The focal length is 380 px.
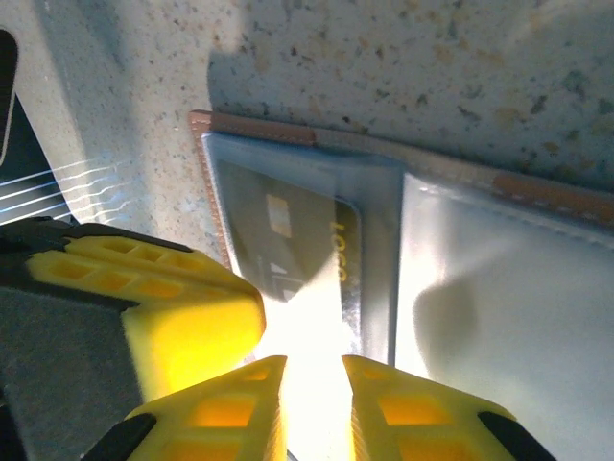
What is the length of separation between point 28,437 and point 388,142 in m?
0.111

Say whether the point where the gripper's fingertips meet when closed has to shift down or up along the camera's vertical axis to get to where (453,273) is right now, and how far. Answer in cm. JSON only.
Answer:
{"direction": "up", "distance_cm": 2.7}

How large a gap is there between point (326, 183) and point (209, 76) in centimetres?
5.9

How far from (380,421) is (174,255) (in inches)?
3.52

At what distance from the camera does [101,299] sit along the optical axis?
0.089 m

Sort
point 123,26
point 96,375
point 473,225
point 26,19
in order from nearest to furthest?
point 473,225
point 96,375
point 123,26
point 26,19

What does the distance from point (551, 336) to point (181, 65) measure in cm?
12.9

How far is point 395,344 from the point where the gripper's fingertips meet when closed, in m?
0.023

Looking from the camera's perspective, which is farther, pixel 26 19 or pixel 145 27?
pixel 26 19

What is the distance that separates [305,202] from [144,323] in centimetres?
4.8

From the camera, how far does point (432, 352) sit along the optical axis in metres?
0.089

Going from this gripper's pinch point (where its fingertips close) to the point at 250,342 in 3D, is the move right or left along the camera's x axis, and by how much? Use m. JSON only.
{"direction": "left", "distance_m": 0.019}

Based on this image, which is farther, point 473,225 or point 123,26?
point 123,26

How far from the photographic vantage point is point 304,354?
135 mm

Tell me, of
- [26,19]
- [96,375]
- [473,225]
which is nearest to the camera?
[473,225]

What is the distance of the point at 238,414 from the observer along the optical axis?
7.1cm

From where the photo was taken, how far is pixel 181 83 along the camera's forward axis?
0.132 metres

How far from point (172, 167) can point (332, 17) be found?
0.387 feet

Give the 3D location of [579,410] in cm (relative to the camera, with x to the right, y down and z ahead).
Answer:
(4.8, 3.1, 6.6)

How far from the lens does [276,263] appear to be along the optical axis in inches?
4.69

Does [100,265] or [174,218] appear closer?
[100,265]

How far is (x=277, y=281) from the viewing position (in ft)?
0.407

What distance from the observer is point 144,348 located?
88 mm

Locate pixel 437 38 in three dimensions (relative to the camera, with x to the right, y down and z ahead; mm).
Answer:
(21, -32, 61)

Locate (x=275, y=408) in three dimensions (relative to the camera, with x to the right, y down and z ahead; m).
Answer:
(-0.006, 0.031, 0.066)

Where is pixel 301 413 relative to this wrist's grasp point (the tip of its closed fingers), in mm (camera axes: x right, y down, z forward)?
(-4, 47, 77)

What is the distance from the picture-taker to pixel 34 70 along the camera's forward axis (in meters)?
0.320
